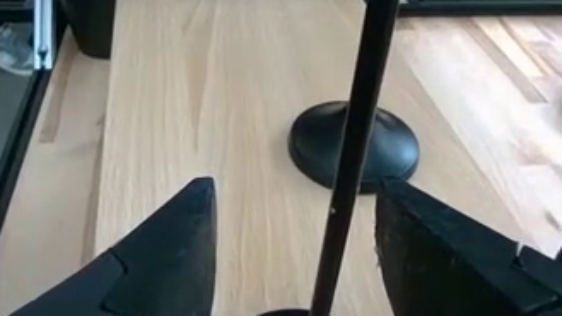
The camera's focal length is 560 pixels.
(1) Less than 5.6 inches between the lens and the point at (105, 310)?
Solution: Yes
(2) Let me know the depth of the thin stem at (340, 210).
Solution: 5.0 inches
(3) Depth estimate for the point at (535, 91), please.
Solution: 24.8 inches
(4) Which has the lower depth value, the point at (40, 21) or the point at (475, 315)?
Solution: The point at (475, 315)
(5) Depth reading at the point at (46, 156)?
Solution: 19.0 inches
